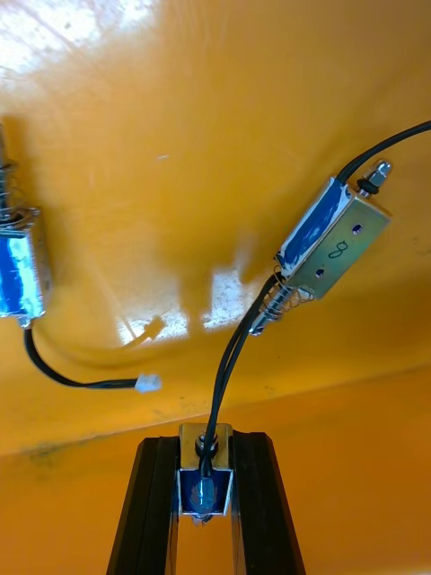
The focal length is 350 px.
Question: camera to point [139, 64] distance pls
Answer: 0.080 metres

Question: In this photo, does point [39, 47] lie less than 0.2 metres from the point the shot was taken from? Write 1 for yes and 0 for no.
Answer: 1

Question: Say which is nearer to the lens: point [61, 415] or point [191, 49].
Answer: Point [191, 49]

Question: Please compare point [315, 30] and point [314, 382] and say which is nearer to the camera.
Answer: Point [315, 30]

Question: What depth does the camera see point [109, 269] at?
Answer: 0.113 metres

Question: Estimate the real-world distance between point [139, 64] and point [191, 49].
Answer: 0.012 metres

